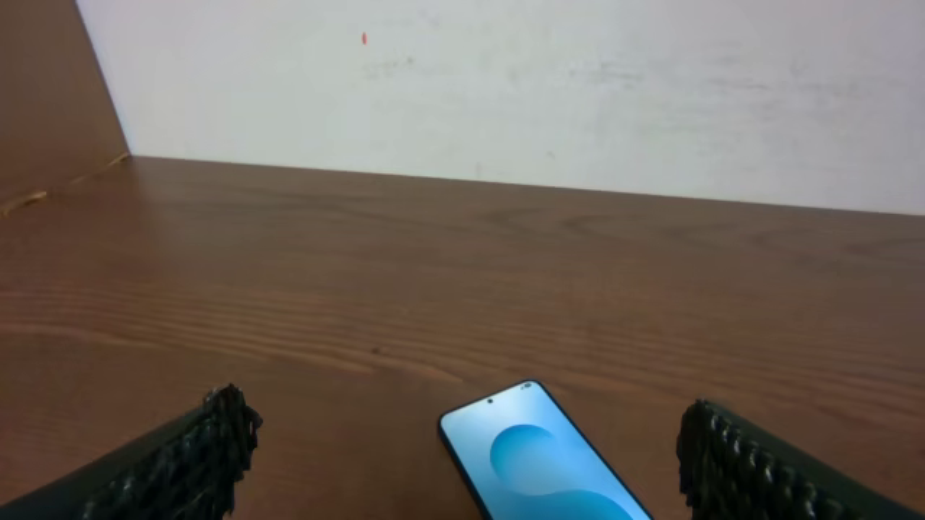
How much should the hand move in the plane perpendicular to the gripper's axis to point right at the phone near <535, 470>? Report lengths in cm. right 3.8 and down 14.4
